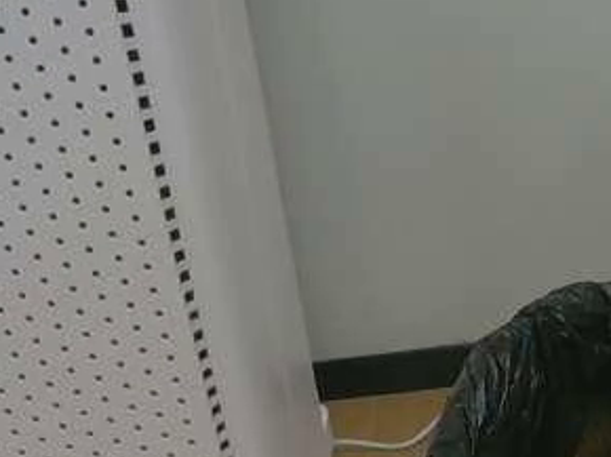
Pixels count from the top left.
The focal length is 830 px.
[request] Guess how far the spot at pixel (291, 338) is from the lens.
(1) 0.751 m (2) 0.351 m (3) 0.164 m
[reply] 1
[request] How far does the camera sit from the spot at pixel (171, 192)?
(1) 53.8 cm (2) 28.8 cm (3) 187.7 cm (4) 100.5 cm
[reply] 1
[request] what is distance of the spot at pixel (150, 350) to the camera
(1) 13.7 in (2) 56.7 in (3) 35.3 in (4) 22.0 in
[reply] 4
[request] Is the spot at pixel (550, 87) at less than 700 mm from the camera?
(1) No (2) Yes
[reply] 1
